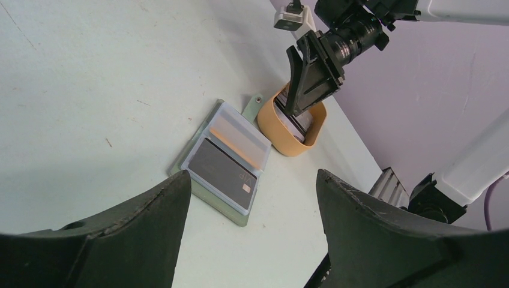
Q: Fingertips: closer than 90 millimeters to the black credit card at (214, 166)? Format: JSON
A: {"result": false}
